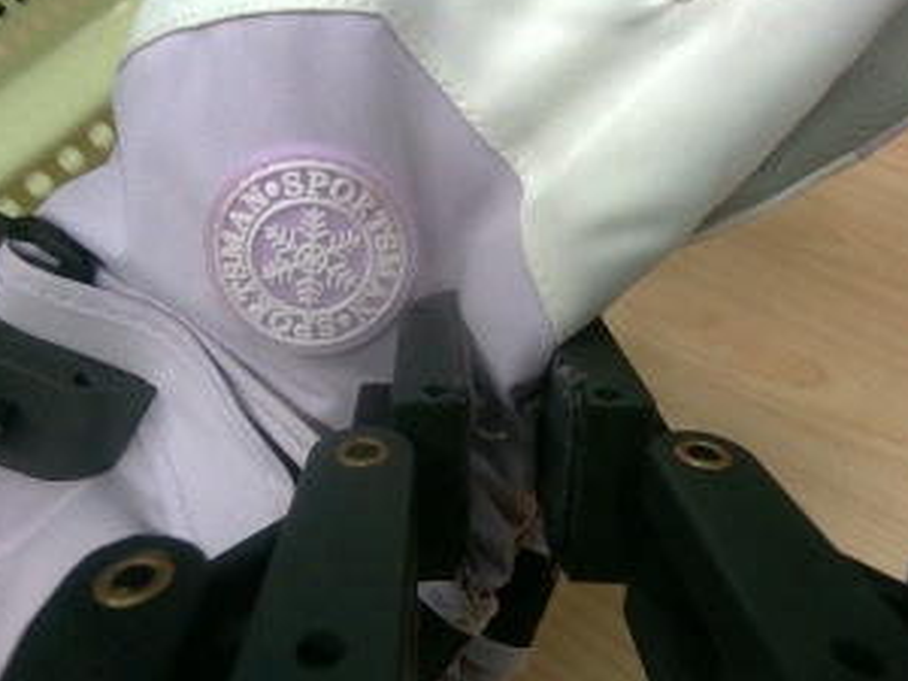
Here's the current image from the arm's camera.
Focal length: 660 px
- Using a camera-centered coordinate system with x right, y down, z forward, where is the round snowflake badge, in centimetres?
= (-1.6, -0.8, 8.6)
